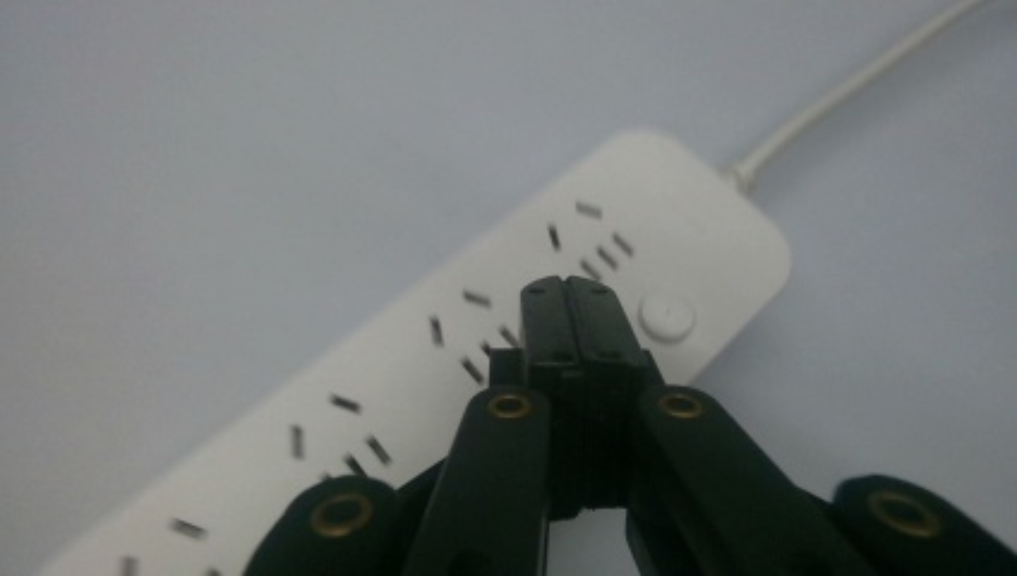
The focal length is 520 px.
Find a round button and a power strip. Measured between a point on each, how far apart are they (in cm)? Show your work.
Round button: at (665, 310), depth ≈ 13.7 cm
Power strip: at (641, 224), depth ≈ 14.8 cm
Difference in the image plane ≈ 2.4 cm
Depth difference = 14.8 - 13.7 = 1.1 cm
Distance = √(difference in the image plane² + depth difference²) = √(2.4² + 1.1²) = 2.6 cm
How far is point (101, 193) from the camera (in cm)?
17.9
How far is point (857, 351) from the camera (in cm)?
17.1
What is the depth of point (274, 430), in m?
0.123
